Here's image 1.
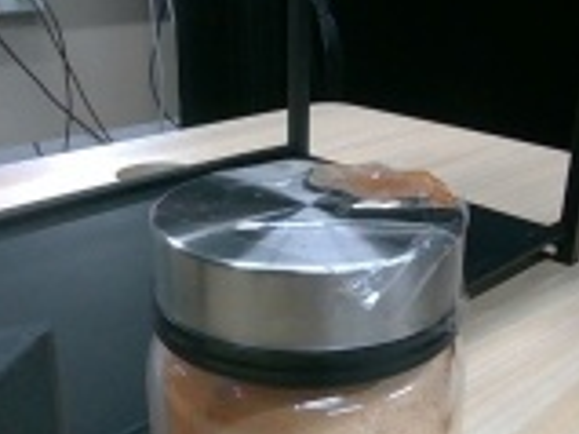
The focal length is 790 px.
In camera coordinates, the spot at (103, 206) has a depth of 41.6 cm.
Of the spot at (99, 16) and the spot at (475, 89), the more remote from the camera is the spot at (99, 16).
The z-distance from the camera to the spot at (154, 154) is 56.3 cm.
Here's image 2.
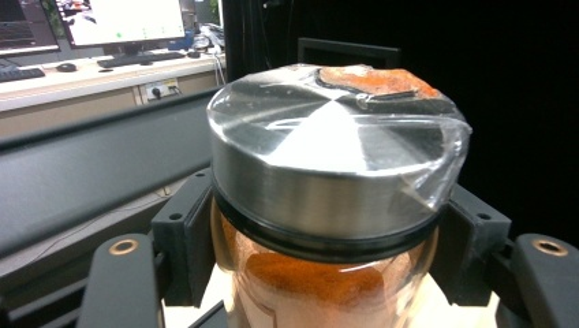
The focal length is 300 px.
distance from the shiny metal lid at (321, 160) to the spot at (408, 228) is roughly 2.6 cm
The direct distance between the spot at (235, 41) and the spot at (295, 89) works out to 127.5 cm.
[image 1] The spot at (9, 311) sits 30.8 cm from the camera.
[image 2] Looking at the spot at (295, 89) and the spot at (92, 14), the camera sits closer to the spot at (295, 89).
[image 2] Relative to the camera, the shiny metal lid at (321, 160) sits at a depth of 5.6 cm.
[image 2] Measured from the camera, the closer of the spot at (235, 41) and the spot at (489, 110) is the spot at (489, 110).
